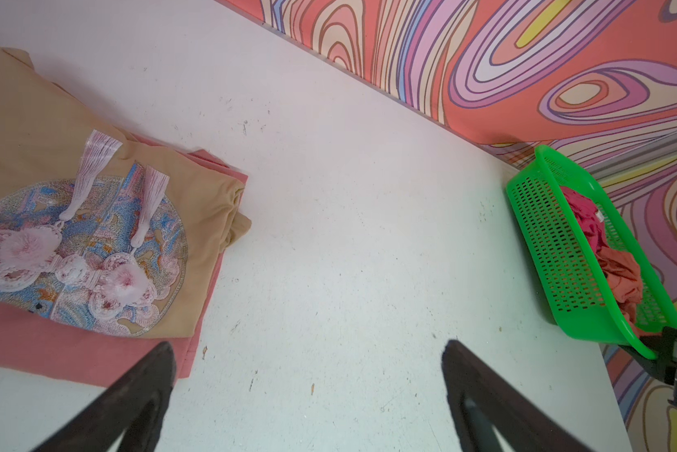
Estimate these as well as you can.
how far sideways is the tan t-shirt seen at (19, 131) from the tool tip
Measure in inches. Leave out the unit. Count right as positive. -8.8
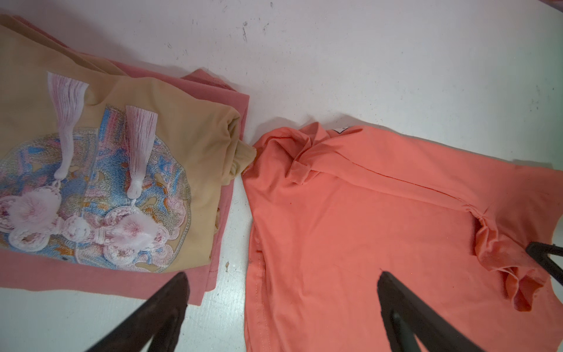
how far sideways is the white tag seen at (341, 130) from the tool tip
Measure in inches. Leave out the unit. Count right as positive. 3.2
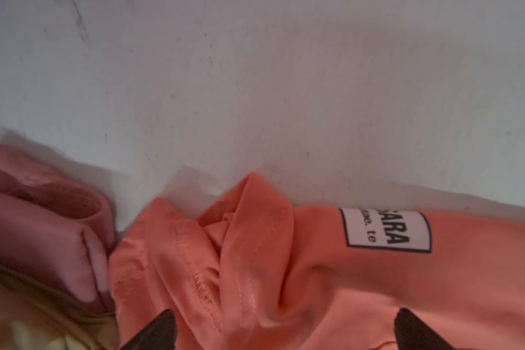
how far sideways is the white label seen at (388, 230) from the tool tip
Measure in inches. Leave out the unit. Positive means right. 1.8
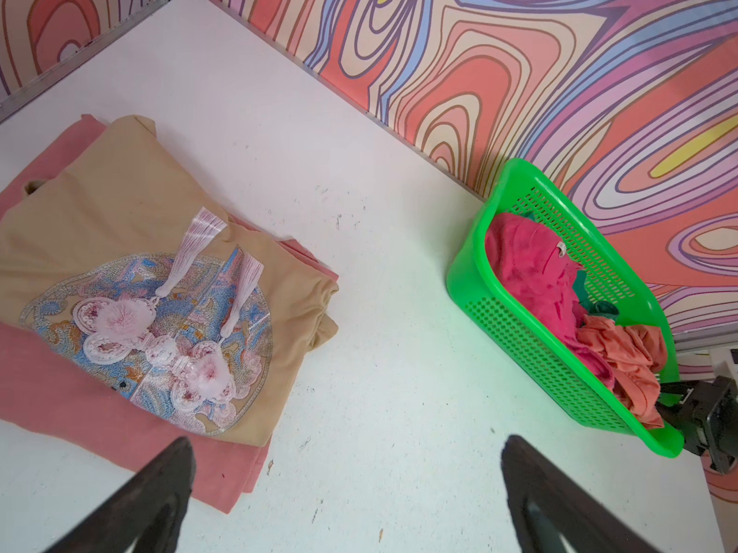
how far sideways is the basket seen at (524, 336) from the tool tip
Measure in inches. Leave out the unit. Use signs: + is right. 9.0
